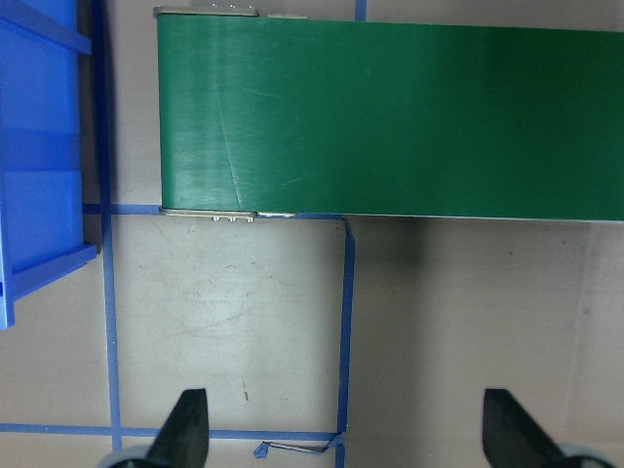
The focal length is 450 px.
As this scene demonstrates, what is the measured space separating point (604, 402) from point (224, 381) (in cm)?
40.5

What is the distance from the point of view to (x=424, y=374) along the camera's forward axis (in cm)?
47.4

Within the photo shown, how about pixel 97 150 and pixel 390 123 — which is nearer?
pixel 390 123

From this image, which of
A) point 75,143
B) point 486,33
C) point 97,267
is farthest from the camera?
point 97,267

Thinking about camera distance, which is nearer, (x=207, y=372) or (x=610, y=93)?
(x=610, y=93)

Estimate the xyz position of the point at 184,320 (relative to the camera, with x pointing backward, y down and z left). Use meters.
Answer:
(-0.462, 0.086, 0.133)

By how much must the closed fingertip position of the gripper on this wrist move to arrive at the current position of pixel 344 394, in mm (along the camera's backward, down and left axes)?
(-316, 110, -19)

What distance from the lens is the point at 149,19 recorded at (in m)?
0.411

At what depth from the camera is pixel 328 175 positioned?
0.369 m

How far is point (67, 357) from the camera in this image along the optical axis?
468mm

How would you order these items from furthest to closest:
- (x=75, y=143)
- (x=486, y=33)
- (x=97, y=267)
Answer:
(x=97, y=267), (x=75, y=143), (x=486, y=33)

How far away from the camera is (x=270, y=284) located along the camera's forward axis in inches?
17.95

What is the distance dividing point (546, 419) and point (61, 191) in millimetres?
534

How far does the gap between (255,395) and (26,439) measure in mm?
253

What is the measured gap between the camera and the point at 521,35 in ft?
1.158

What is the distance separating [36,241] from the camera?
361mm

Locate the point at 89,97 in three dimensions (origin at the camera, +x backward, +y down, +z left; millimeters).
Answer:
(-423, -129, 211)

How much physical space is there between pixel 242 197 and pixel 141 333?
201 mm

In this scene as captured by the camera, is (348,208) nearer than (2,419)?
Yes

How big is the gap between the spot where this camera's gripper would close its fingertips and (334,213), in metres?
0.226

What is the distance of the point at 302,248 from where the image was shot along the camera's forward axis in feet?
1.476

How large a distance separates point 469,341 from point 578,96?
0.251 m

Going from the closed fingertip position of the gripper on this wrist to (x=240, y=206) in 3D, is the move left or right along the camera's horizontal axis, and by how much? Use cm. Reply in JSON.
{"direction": "left", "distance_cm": 7.3}

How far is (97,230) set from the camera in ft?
1.458

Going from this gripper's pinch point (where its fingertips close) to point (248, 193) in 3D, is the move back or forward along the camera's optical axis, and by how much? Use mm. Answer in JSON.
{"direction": "forward", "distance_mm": 210}

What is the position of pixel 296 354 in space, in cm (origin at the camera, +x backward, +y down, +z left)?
(-46.9, 12.3, 1.8)

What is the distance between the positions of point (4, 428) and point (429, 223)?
0.497 meters
